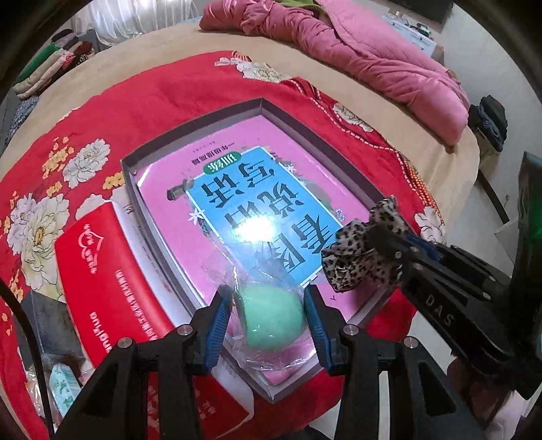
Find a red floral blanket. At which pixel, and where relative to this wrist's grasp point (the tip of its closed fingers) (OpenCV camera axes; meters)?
[163, 88], offset (-0.221, -0.344, 0.179)

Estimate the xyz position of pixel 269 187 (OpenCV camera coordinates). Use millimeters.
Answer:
(0, -56, 232)

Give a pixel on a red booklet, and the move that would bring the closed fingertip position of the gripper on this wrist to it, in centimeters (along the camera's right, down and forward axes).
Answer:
(102,271), offset (-10.6, -1.3, -3.1)

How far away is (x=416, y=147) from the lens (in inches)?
12.89

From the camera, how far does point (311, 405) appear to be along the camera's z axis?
0.506 feet

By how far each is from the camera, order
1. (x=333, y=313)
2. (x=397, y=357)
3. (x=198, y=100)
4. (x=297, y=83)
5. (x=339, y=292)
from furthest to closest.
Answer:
(x=297, y=83) > (x=198, y=100) > (x=339, y=292) > (x=333, y=313) > (x=397, y=357)

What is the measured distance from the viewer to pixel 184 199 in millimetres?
215

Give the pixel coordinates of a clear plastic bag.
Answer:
[271,320]

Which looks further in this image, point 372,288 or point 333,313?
point 372,288

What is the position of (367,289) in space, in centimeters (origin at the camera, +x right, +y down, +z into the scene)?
(10.2, 5.6, 19.5)

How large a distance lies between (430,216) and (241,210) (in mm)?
274

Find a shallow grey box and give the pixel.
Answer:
(134, 190)

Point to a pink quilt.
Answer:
(373, 58)

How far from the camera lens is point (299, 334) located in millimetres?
108

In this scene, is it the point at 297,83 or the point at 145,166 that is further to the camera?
the point at 297,83

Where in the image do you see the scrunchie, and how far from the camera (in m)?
(356,257), 0.173 m

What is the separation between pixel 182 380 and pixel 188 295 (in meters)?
0.126

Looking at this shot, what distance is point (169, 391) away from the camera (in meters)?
0.044

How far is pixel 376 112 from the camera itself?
1.186ft

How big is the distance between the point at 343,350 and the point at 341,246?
0.122 meters

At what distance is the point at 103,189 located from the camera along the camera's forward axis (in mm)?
212

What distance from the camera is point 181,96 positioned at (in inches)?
11.79

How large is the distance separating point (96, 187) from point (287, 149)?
277mm
